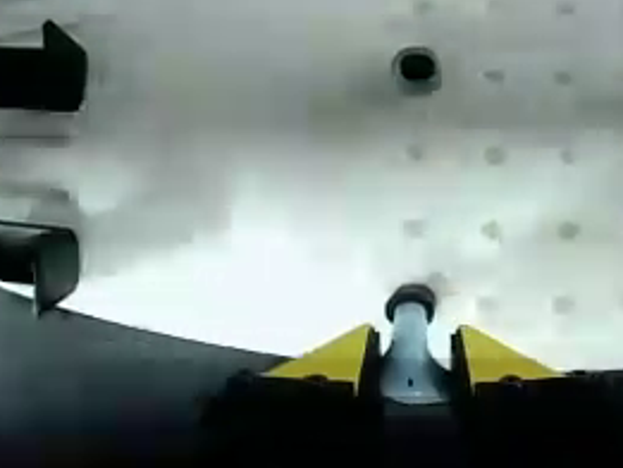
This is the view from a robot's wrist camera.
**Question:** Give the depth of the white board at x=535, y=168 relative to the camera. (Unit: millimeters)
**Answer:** 120 mm

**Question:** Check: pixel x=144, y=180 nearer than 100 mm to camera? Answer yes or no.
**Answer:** no

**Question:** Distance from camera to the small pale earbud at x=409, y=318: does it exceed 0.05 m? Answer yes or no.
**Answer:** yes

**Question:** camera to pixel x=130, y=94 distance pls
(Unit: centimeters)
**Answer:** 15.5 cm

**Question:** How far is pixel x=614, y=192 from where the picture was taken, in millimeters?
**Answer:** 114 mm

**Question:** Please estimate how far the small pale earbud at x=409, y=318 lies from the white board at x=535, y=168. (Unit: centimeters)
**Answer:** 5.1 cm

